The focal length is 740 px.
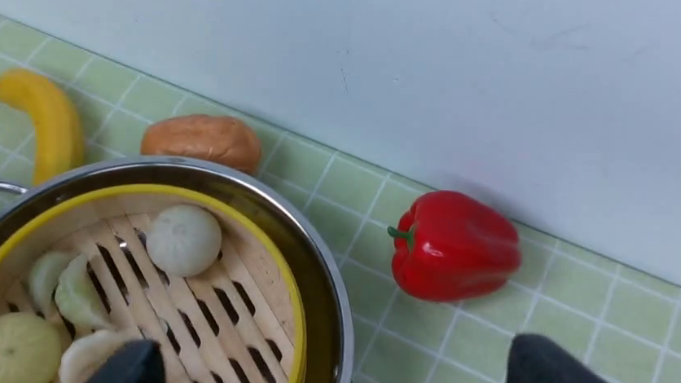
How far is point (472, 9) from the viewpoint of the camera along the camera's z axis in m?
0.44

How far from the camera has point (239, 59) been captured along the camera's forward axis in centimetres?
58.7

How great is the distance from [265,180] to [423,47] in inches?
7.51

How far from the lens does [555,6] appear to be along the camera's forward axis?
0.41 metres

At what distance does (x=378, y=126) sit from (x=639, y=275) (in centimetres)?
23.1

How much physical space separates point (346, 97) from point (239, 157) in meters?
0.09

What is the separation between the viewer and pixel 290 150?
2.054 feet

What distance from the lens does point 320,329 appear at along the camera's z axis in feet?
1.57

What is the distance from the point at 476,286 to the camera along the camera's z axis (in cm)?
53.1

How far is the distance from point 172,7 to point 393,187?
0.23 metres

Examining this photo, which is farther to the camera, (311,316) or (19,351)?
(311,316)

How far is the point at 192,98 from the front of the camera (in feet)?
2.14

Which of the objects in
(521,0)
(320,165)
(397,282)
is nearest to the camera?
(521,0)

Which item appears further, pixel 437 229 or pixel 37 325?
pixel 437 229

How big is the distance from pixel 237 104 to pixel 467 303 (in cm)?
25.9

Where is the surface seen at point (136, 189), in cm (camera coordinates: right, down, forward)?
(-13.8, -0.1, 49.4)

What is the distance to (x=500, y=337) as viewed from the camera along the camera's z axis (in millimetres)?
551

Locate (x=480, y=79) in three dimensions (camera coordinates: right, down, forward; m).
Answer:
(0.091, -0.073, 0.486)

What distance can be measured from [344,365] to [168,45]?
0.31m

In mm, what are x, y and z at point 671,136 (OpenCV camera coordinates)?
(199, -33, 455)

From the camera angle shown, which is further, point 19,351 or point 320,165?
point 320,165

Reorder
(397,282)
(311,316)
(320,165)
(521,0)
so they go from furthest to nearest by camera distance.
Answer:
(320,165) > (397,282) > (311,316) > (521,0)

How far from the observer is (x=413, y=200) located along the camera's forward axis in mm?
605
